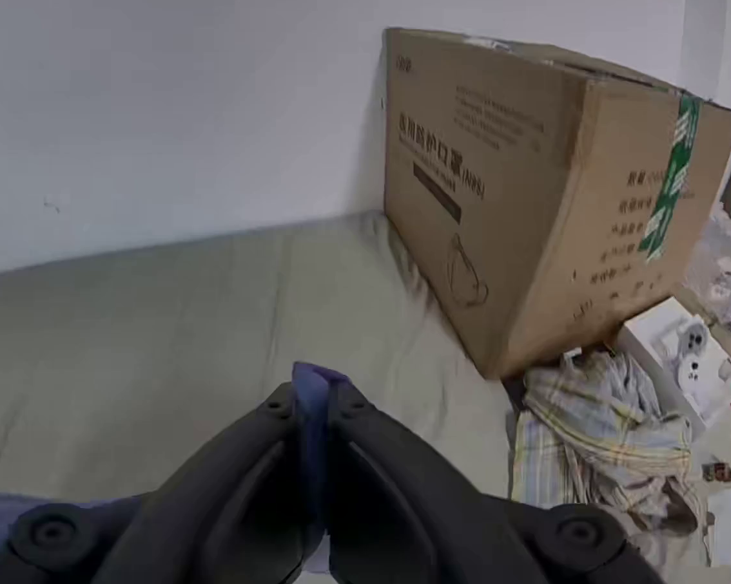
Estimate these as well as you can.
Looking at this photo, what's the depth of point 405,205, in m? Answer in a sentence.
Point 405,205 lies at roughly 0.865m from the camera.
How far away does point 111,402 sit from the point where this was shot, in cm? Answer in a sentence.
Relative to the camera, point 111,402 sits at a depth of 52.6cm.
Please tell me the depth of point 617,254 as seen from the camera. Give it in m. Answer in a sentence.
Seen from the camera, point 617,254 lies at a depth of 0.490m.
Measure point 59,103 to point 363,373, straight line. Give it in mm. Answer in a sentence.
The 3D distance between point 59,103 and point 363,373 comes to 897mm.
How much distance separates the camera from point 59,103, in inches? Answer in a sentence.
Along the camera's viewing axis, point 59,103 is 22.1in out.
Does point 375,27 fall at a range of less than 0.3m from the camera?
No.
